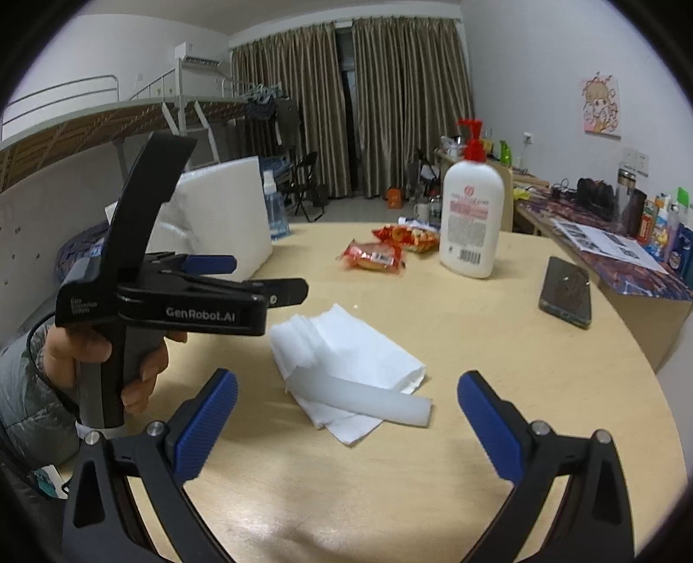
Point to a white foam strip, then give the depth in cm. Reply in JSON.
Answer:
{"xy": [368, 400], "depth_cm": 16.6}

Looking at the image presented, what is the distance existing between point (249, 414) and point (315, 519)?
9.0 cm

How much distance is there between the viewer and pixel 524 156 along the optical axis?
4.467 ft

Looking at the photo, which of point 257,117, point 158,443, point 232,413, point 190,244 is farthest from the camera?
point 257,117

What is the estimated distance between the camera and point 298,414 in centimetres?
16.9

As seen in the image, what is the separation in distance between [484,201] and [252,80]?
154.67 inches

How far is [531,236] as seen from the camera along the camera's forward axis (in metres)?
0.408

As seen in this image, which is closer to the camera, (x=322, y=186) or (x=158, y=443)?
(x=158, y=443)

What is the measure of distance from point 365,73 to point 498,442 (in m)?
3.534

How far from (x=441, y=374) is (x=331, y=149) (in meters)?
3.423

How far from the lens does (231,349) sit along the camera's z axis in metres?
0.225

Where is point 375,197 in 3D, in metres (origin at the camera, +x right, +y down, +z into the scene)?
(0.373, -1.278, 3.306)

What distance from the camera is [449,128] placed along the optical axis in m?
2.550

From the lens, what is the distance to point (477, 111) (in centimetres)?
221.7

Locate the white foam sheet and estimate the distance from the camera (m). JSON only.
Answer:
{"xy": [346, 354], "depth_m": 0.201}

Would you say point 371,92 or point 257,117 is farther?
point 371,92

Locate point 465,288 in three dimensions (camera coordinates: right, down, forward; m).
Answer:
(0.136, -0.007, 0.282)

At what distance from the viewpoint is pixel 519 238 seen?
0.399 m

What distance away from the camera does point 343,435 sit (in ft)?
0.497
